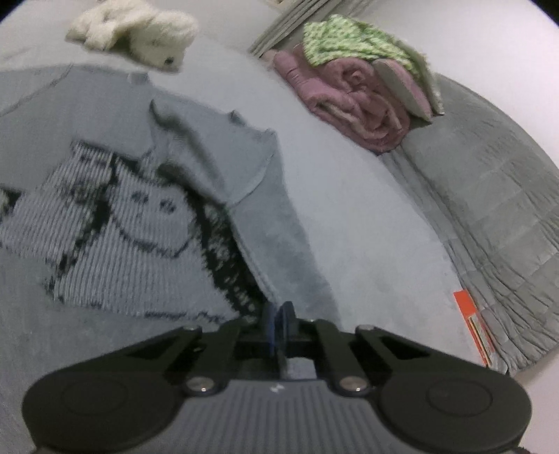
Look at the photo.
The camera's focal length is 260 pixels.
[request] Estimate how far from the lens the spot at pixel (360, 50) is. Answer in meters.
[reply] Approx. 0.76 meters.
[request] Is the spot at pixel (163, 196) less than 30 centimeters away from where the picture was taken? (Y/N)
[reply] Y.
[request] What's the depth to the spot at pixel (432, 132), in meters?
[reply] Approx. 0.95 meters.
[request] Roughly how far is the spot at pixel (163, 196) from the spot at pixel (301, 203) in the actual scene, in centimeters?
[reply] Approx. 18 centimeters.
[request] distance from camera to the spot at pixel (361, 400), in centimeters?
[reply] Approx. 5 centimeters.
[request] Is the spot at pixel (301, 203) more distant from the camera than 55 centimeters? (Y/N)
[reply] N.
